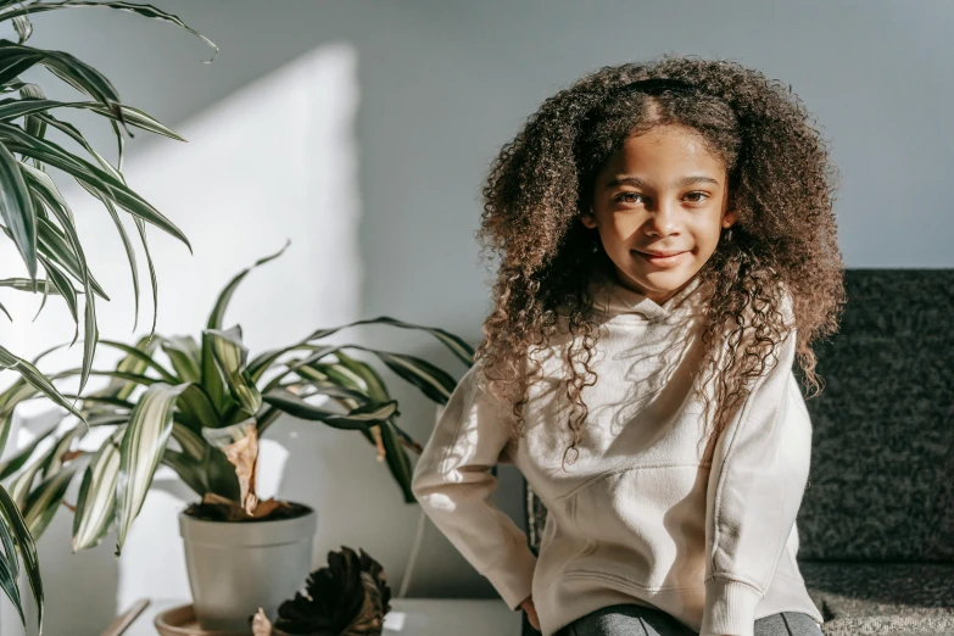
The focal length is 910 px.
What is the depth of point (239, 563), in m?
1.29
